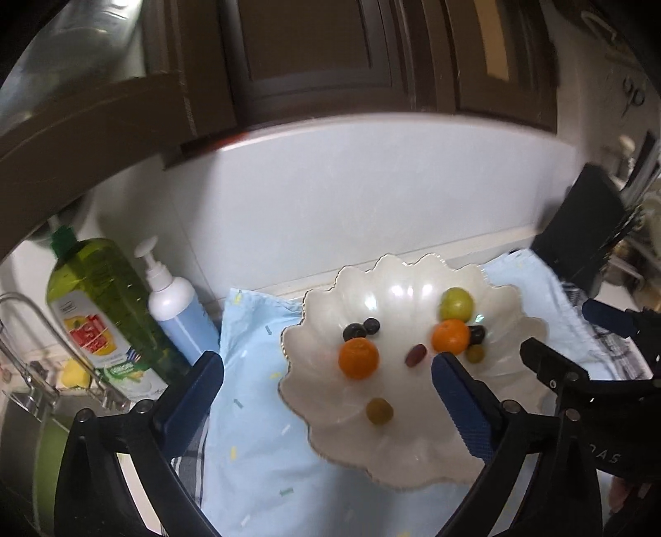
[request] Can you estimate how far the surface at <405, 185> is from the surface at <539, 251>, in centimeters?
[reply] 33.2 cm.
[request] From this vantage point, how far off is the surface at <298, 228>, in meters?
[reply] 0.295 m.
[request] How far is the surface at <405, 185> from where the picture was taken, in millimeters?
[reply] 291 mm.
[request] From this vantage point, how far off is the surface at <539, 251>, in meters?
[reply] 0.367 m.
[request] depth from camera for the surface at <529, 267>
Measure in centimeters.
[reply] 33.2 cm.
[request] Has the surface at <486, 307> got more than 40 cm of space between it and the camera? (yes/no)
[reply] No.
